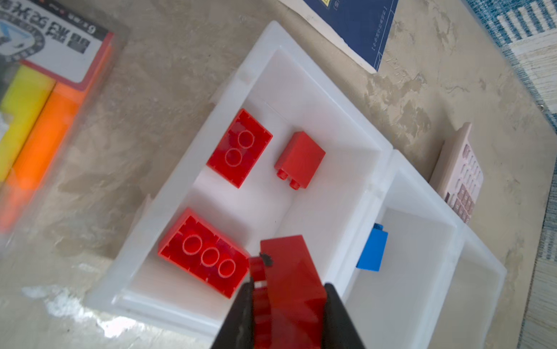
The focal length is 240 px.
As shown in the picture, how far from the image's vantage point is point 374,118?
0.897ft

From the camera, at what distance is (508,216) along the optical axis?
44.5cm

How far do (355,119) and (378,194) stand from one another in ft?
0.18

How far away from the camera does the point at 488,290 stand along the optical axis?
0.28 meters

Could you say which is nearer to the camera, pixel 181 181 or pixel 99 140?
pixel 181 181

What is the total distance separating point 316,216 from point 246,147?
7.6 centimetres

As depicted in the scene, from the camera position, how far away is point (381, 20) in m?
0.25

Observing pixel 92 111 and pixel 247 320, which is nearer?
pixel 247 320

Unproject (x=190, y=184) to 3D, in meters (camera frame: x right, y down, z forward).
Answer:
(-0.042, 0.004, 0.120)

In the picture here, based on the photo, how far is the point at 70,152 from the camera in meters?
0.16

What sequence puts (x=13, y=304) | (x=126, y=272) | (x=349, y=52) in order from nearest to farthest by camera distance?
(x=126, y=272) → (x=13, y=304) → (x=349, y=52)

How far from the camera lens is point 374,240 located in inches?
9.42

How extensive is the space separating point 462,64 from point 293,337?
16.92 inches

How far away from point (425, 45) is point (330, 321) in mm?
353

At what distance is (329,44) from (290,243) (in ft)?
0.70

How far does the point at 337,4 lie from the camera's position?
220 millimetres

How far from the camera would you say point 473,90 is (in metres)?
0.36

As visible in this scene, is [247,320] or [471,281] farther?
[471,281]

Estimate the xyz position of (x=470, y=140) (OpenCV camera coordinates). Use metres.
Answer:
(0.304, -0.051, 0.366)

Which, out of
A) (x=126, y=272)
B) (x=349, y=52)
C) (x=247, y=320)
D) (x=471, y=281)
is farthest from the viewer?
(x=471, y=281)

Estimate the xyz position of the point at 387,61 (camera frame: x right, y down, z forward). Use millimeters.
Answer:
(130, -126, 275)

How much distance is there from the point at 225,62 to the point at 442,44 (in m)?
0.31

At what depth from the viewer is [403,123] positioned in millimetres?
295
